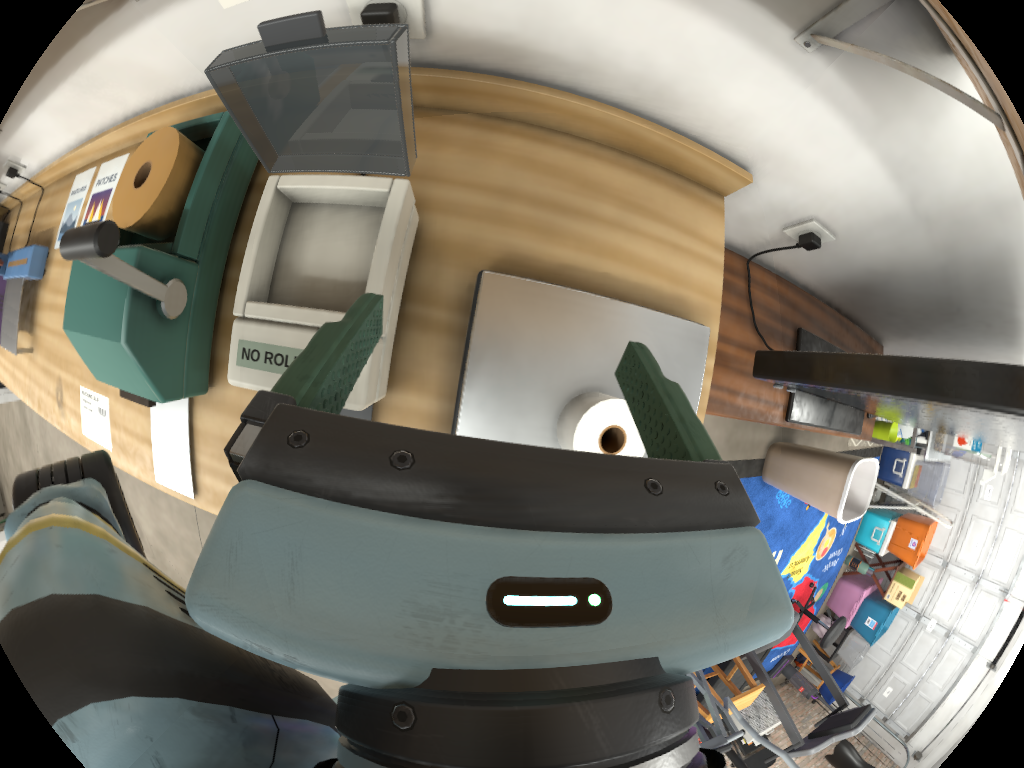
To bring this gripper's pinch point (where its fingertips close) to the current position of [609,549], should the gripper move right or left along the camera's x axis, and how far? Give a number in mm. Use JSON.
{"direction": "right", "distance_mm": 18}

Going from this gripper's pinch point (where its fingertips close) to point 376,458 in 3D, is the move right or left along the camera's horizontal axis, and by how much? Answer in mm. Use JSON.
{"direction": "left", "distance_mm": 22}

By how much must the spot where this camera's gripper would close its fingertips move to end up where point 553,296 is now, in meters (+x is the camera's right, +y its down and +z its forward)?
(0.046, -0.070, 0.203)

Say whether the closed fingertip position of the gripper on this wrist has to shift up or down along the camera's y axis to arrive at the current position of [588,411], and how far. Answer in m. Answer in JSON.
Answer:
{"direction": "down", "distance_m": 0.047}

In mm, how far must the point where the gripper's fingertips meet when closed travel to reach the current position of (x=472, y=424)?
216

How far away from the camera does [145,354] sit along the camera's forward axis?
214 millimetres

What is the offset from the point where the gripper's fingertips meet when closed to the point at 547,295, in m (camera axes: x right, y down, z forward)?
(0.039, -0.071, 0.202)

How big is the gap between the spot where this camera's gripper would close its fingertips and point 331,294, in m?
0.25

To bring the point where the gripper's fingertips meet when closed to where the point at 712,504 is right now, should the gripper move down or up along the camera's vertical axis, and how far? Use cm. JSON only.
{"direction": "down", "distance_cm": 4.8}

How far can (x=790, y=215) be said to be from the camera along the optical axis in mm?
425

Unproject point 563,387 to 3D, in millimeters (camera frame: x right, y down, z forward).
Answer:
(55, 4, 364)

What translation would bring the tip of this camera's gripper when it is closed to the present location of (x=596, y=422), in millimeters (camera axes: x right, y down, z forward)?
(80, 57, 160)

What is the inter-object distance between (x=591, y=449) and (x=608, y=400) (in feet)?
0.16

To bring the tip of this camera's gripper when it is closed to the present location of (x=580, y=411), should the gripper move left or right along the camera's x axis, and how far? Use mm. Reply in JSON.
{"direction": "right", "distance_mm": 67}

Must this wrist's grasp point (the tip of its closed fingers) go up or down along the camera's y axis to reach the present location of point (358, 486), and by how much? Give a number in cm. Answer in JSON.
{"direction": "down", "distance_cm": 3.9}

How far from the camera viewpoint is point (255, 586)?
0.03m

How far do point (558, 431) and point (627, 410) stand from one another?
0.08 m

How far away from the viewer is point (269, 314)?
26.4cm

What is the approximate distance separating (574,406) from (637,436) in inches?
2.76

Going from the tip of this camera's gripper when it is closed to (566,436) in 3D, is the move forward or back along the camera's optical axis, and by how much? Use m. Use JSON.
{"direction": "forward", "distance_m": 0.180}
